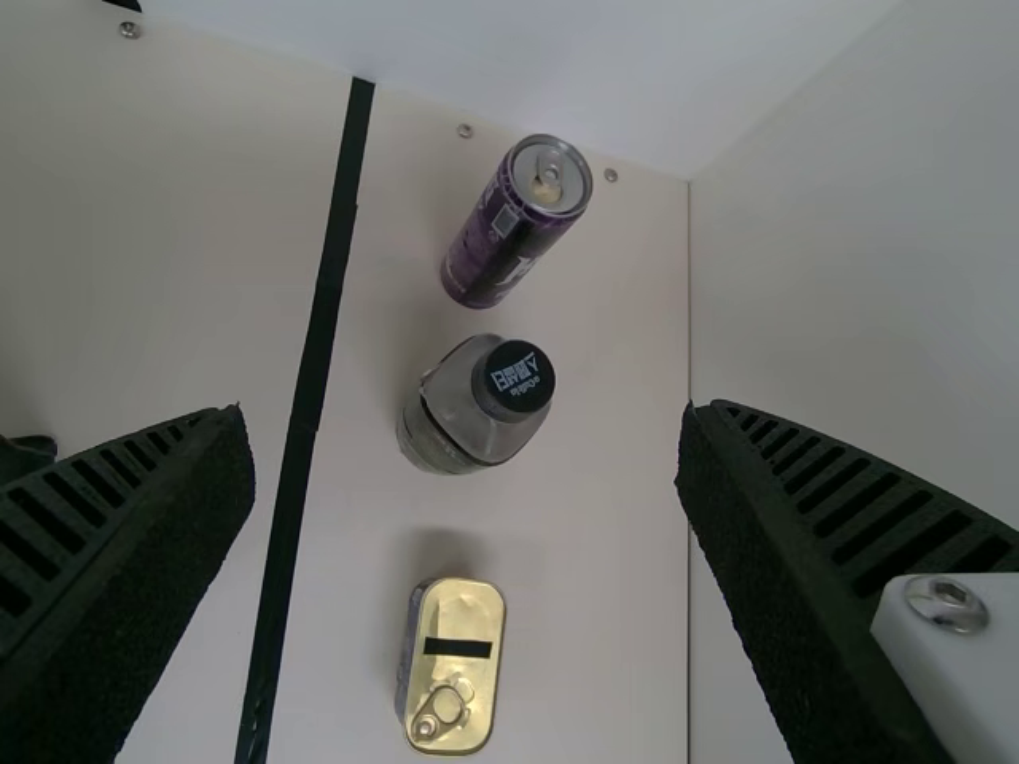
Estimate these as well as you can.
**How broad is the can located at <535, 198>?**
0.052 meters

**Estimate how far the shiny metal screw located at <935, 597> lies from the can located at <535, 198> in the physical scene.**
0.325 meters

